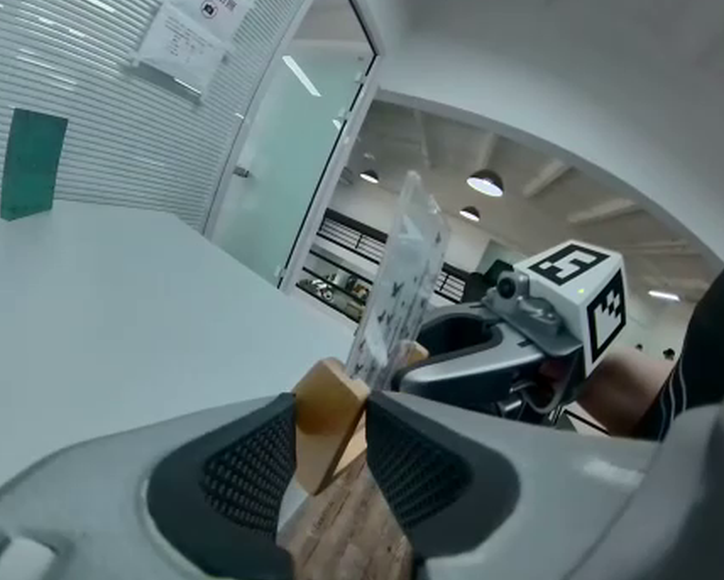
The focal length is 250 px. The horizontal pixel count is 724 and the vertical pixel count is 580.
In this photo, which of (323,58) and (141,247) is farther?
(323,58)

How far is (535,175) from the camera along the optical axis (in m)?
4.187

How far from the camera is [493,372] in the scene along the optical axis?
0.148m

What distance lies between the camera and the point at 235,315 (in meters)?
0.485

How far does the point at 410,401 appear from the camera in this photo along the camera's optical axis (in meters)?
0.103

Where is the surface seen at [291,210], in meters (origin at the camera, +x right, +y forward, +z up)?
(-0.592, 2.039, 0.675)

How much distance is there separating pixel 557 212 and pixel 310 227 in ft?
18.155

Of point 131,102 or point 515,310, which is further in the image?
point 131,102

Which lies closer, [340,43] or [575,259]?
[575,259]

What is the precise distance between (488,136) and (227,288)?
492.8 cm

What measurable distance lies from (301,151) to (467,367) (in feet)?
7.222

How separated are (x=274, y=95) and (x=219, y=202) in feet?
4.833

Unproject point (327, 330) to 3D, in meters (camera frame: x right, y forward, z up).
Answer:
(-0.083, 0.611, -0.099)

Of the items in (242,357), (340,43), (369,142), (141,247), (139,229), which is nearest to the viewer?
(242,357)

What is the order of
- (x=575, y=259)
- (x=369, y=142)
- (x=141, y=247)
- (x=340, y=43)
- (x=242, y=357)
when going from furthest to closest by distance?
1. (x=369, y=142)
2. (x=340, y=43)
3. (x=141, y=247)
4. (x=242, y=357)
5. (x=575, y=259)

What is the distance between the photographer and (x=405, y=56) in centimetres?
170.9

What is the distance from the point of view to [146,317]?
0.341 m

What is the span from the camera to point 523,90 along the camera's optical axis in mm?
1519

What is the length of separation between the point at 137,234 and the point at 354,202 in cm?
540.9

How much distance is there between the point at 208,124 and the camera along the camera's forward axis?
0.845 m

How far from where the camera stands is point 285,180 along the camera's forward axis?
78.46 inches

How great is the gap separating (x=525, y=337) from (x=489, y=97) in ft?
7.524

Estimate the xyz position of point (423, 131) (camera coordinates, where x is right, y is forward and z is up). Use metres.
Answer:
(1.248, 4.370, 3.051)
